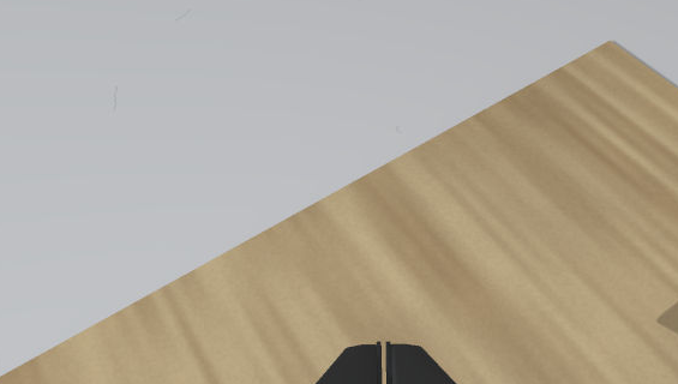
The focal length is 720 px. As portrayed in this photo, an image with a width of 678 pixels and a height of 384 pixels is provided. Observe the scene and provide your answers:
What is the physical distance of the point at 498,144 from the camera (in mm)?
161

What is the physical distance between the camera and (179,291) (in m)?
0.15

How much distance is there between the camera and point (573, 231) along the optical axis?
14.4cm

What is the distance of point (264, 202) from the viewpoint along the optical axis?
0.16 metres

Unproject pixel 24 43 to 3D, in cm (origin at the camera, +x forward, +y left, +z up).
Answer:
(20.5, 8.8, 4.1)

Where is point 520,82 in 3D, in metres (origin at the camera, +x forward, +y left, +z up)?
(0.173, -0.044, 0.027)

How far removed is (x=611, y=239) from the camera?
5.59 inches

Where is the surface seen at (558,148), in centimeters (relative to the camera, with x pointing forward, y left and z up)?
(15.8, -4.9, 1.0)

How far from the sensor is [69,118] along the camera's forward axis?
184 millimetres

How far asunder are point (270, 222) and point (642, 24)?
107 mm

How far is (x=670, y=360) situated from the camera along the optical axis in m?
0.13

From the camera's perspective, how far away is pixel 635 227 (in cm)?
14.3

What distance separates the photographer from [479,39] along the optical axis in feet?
0.60

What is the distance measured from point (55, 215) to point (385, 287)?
0.253 feet
